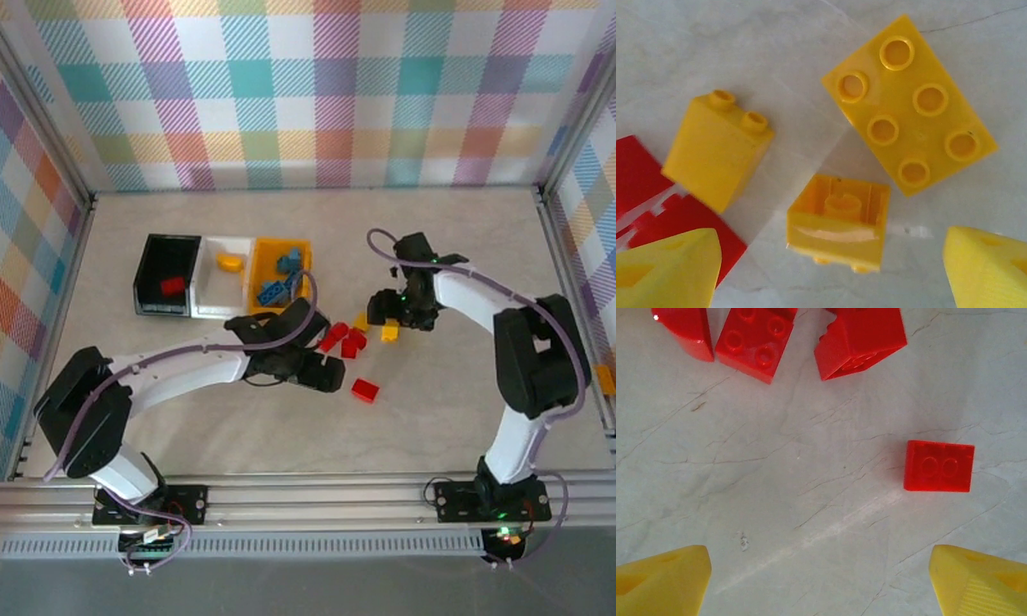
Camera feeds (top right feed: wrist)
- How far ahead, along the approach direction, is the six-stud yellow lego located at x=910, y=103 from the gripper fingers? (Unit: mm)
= 14
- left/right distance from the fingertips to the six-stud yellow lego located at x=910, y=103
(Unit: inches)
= right 0.9
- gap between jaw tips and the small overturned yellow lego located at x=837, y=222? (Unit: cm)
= 0.7
